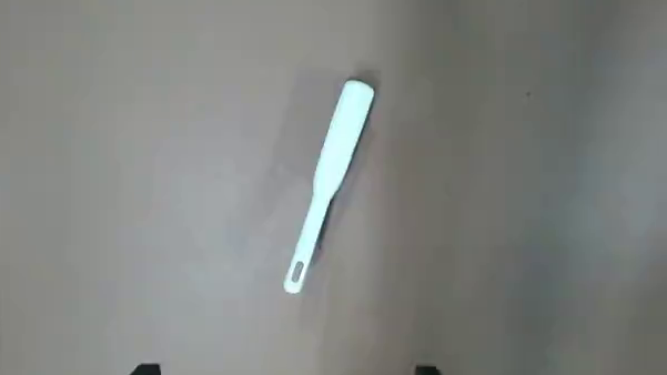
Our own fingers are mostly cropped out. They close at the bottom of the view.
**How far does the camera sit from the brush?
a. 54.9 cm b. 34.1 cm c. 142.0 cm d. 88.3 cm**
a

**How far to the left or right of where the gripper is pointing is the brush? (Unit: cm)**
1.5 cm right

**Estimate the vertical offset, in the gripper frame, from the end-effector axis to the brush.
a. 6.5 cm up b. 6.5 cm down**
a

